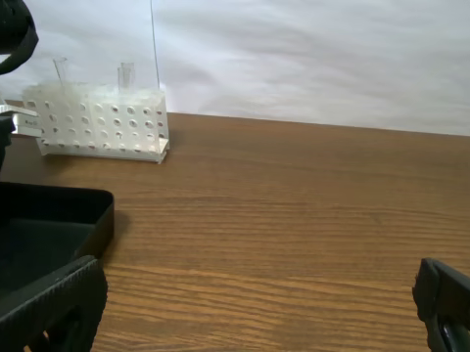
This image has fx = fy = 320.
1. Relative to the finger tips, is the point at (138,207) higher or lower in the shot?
higher
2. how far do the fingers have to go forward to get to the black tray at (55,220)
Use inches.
8
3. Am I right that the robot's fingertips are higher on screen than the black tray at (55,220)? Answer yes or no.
no
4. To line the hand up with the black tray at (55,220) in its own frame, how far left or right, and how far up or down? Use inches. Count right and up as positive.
(-9, -5)
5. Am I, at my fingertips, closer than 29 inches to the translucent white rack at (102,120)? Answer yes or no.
yes
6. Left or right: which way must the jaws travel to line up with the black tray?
left
